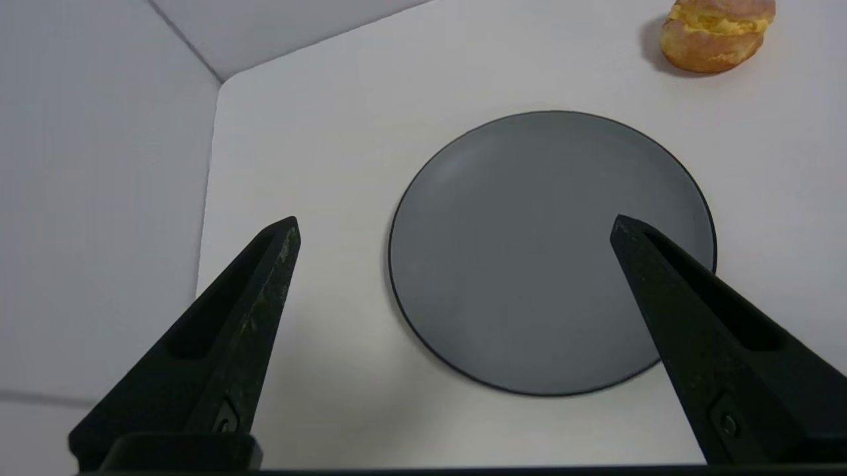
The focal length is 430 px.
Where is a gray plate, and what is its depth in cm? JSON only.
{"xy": [530, 199], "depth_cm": 33.7}
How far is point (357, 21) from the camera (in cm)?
51.4
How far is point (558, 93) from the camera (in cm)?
38.4
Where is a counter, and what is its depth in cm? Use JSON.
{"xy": [317, 119], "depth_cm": 46.3}
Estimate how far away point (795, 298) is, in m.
0.264
